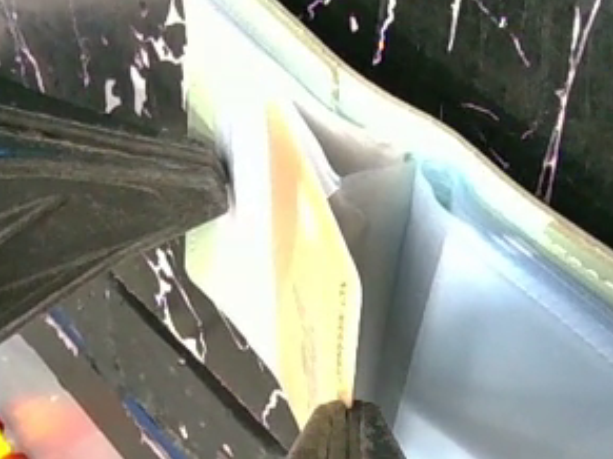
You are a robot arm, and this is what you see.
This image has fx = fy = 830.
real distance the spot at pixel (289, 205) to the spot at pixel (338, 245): 3 centimeters
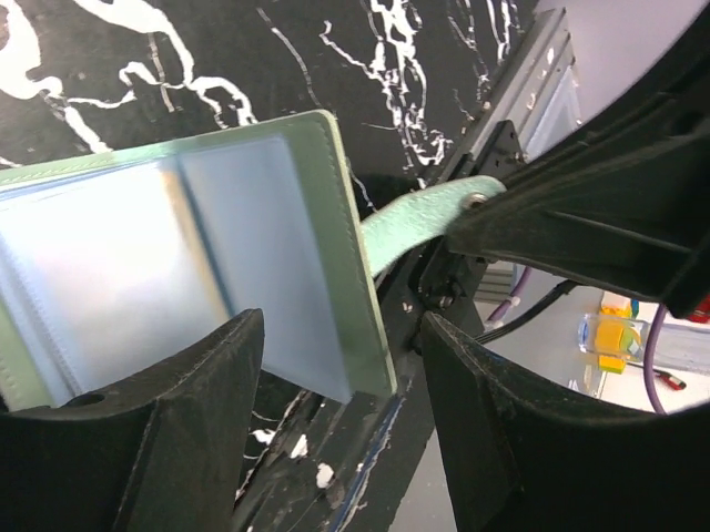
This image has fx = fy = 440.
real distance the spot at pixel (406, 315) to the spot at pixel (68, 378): 21 centimeters
